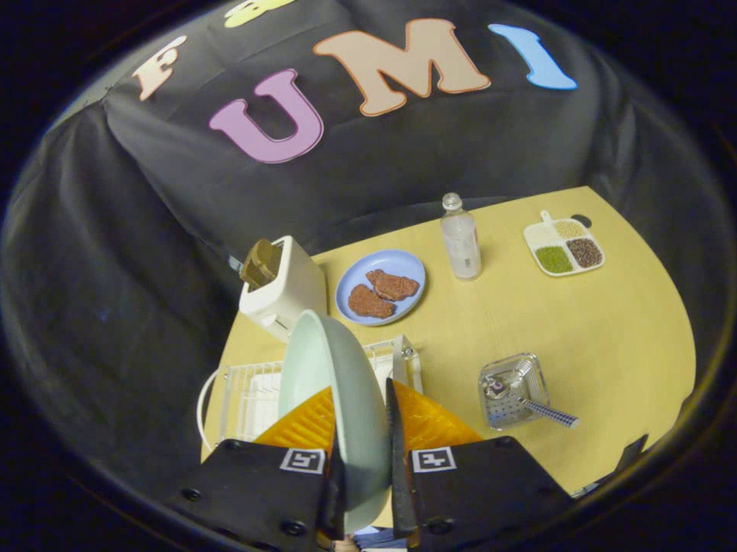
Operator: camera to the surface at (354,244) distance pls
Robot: 27.7 inches.
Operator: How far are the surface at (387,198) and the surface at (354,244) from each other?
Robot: 7.7 inches.
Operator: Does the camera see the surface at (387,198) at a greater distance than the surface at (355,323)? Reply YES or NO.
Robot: YES.
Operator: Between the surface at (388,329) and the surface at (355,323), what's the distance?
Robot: 2.6 inches.
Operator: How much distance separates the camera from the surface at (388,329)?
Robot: 18.5 inches.
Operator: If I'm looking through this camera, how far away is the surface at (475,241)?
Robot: 15.4 inches.
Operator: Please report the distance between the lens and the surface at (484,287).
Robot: 17.2 inches.
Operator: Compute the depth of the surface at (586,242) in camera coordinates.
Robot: 14.3 inches.
